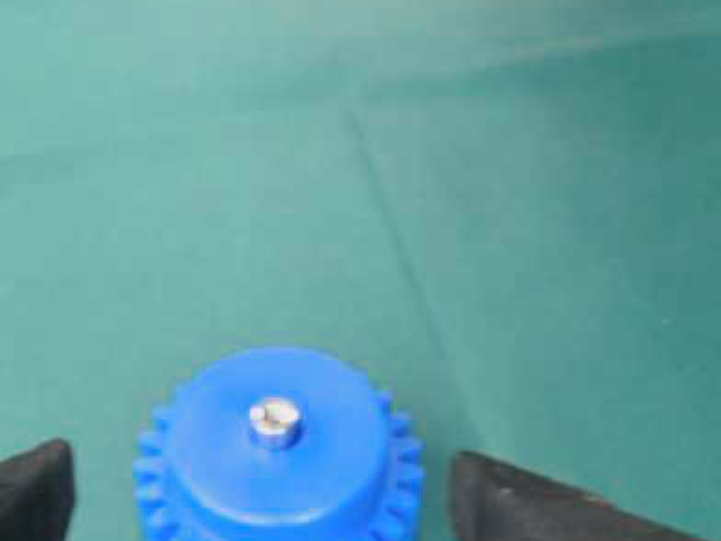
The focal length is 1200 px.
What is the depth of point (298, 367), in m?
0.330
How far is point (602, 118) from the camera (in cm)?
45.2
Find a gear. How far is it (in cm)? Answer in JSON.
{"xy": [276, 473], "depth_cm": 30.8}
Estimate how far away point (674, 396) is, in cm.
37.2
